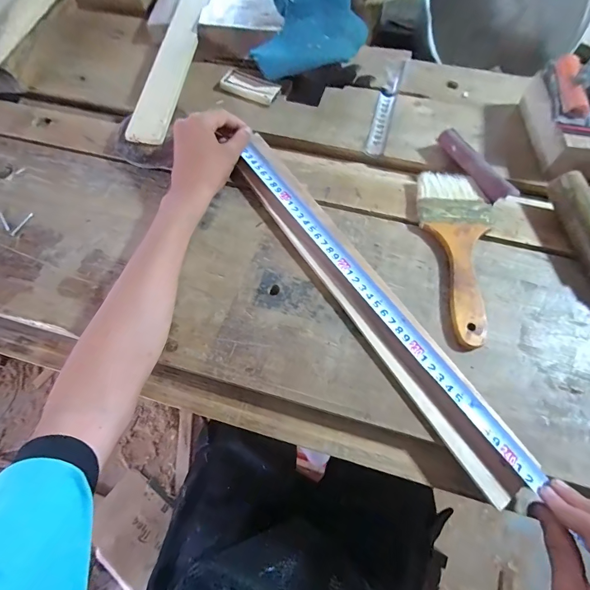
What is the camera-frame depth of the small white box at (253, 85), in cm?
43.8
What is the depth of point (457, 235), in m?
0.315
